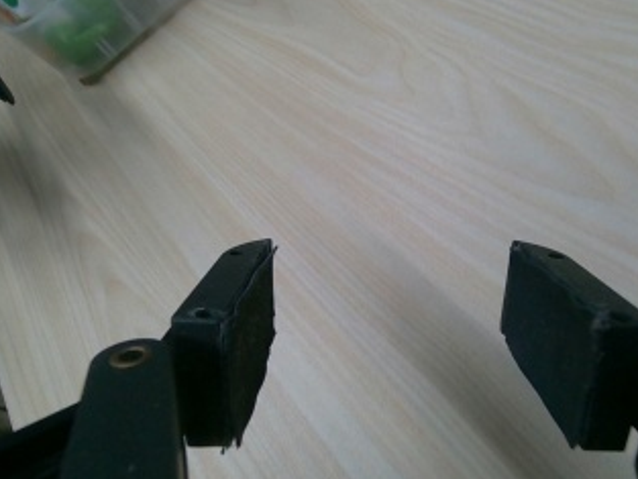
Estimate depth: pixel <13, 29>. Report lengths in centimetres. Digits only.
26.8

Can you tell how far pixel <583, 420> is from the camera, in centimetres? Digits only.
7.1

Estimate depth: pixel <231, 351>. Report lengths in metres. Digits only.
0.072

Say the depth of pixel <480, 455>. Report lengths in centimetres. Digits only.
13.2

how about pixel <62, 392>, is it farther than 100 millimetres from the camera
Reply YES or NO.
YES

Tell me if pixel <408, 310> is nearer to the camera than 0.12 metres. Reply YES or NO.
NO

